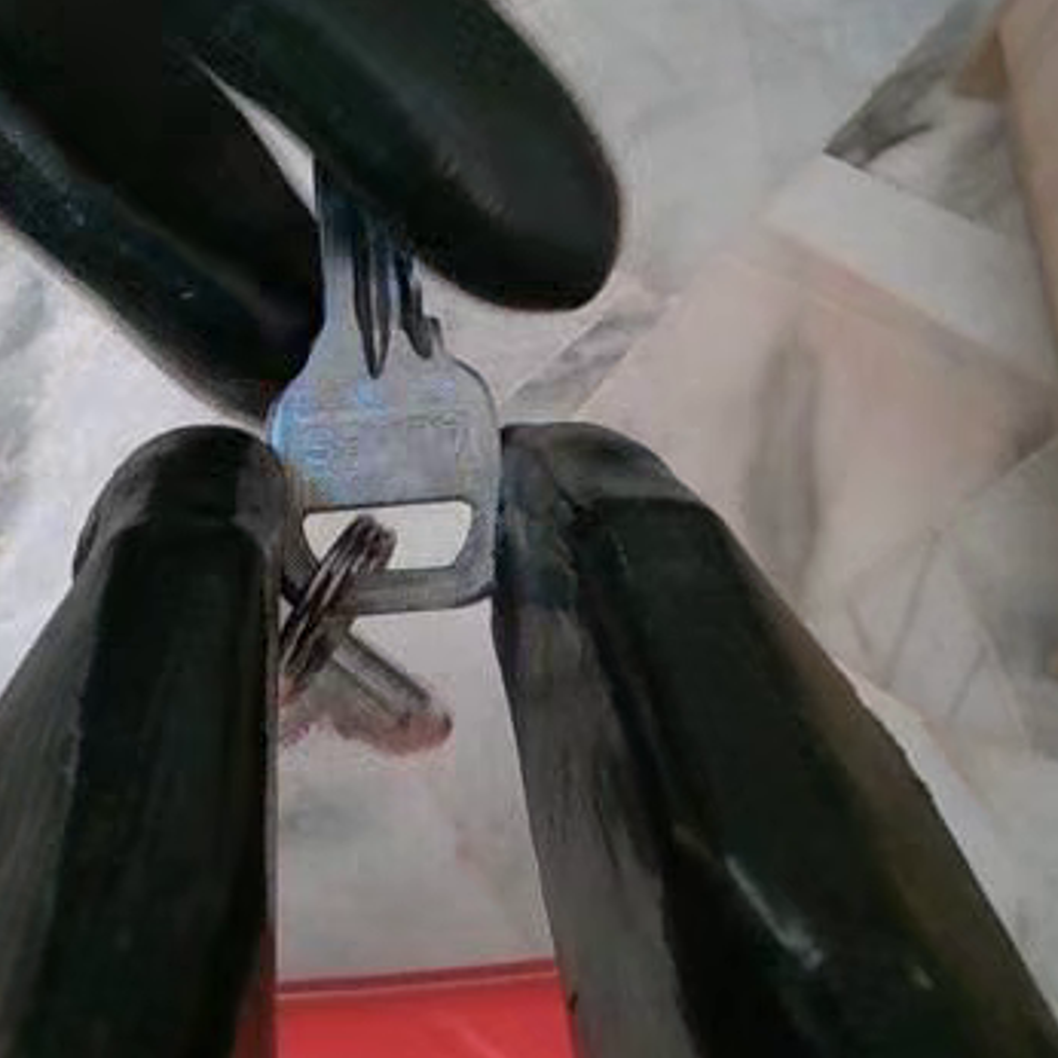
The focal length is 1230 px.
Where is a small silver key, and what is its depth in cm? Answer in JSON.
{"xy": [389, 426], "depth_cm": 10.3}
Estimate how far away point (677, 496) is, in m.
0.081
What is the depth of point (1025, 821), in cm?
81.0
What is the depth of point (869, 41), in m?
1.129
